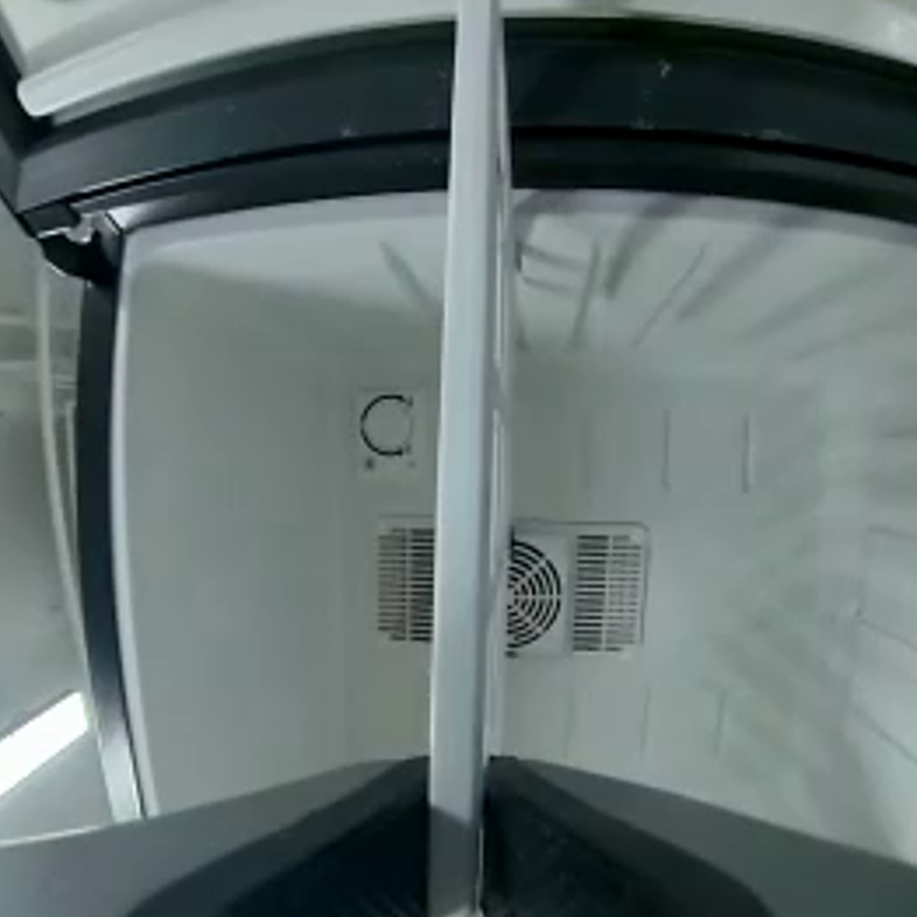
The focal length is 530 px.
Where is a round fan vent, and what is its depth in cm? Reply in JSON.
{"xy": [533, 579], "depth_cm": 38.4}
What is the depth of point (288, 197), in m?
0.169
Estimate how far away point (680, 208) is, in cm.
16.0
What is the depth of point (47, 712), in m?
1.722
